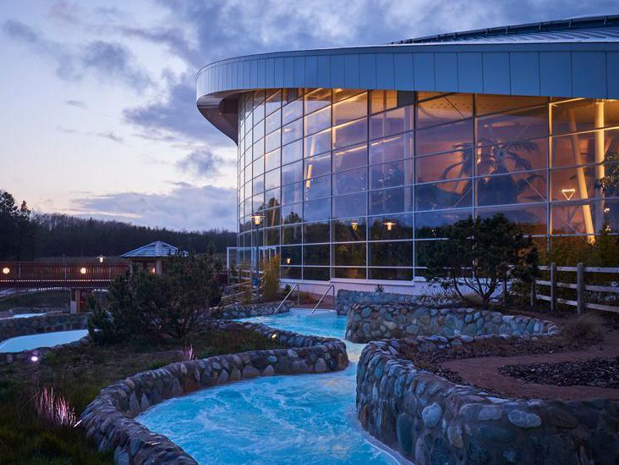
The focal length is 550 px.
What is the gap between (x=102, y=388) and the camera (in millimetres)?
7104

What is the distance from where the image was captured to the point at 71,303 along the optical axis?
84.8ft

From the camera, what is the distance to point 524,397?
467cm

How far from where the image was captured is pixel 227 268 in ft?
104

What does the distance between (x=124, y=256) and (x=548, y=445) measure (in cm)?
2817

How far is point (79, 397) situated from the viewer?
21.2 ft

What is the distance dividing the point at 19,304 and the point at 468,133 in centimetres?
2755

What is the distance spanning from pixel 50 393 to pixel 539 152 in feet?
52.8

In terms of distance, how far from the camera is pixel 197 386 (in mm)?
8282

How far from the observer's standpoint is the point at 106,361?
9570mm

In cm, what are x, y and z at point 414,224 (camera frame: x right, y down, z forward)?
(389, -28, 2071)

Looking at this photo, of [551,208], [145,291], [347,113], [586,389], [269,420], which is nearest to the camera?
[586,389]

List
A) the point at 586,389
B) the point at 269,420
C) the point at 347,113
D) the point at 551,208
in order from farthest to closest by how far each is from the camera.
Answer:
the point at 347,113 > the point at 551,208 > the point at 269,420 > the point at 586,389

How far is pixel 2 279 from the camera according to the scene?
75.1 feet

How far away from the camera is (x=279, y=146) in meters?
27.4

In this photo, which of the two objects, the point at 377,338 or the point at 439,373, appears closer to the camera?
the point at 439,373

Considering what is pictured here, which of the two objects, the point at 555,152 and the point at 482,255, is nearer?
the point at 482,255

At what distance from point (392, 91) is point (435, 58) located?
3.25 metres

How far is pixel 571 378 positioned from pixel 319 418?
3.00m

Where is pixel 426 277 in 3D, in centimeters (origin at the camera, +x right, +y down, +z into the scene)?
(282, 109, 1353)

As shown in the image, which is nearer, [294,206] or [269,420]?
[269,420]

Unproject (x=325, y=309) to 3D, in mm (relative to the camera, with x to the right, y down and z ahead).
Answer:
(595, 2843, 20360)

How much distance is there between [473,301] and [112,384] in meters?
8.99
